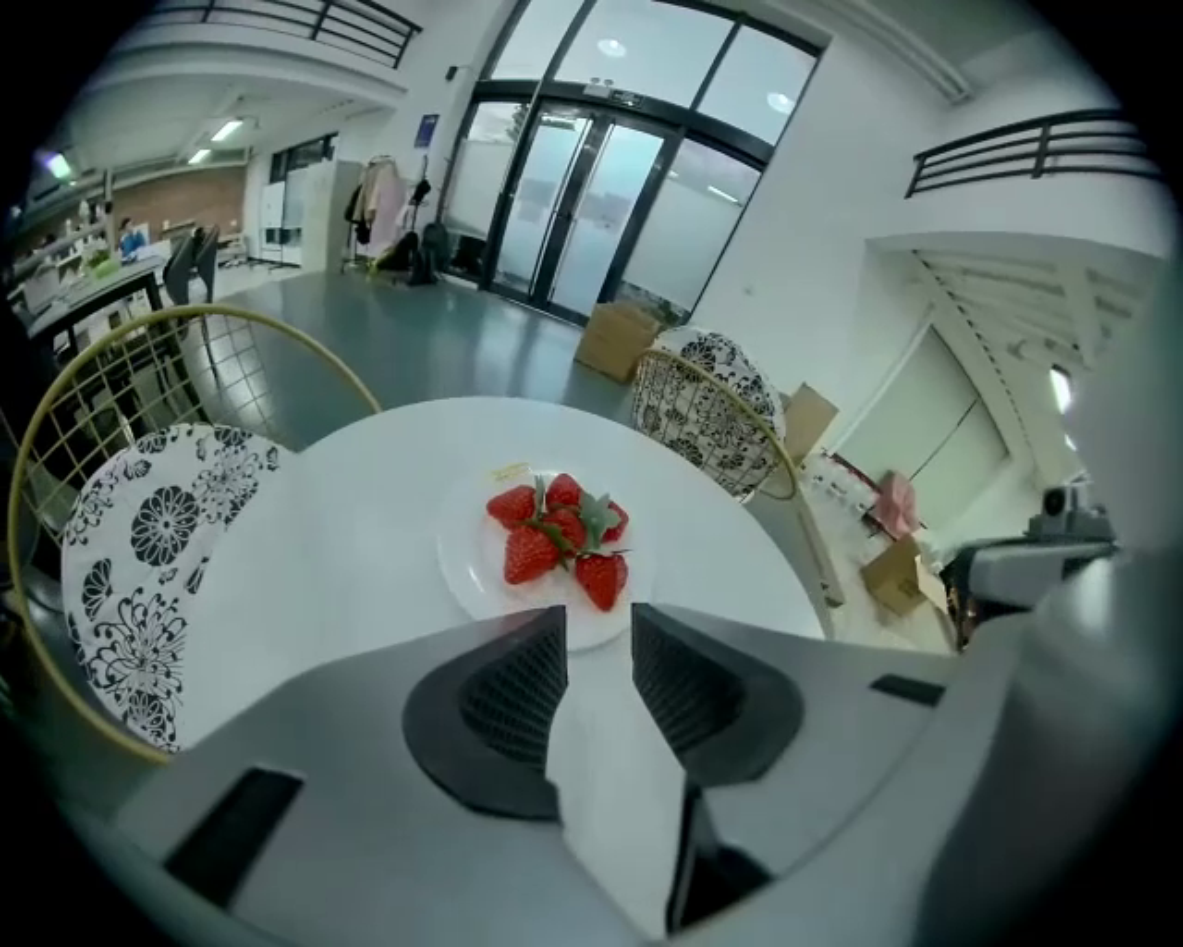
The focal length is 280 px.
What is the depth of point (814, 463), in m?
2.79
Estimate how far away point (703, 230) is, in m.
2.27
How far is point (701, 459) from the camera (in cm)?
58.9
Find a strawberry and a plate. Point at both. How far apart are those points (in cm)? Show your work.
Strawberry: pixel (601, 578), depth ≈ 15.5 cm
Plate: pixel (470, 541), depth ≈ 16.4 cm
Offset across the image ≈ 8.4 cm
Depth offset = 16.4 - 15.5 = 0.9 cm
Straight-line distance = √(offset across the image² + depth offset²) = √(8.4² + 0.9²) = 8.4 cm
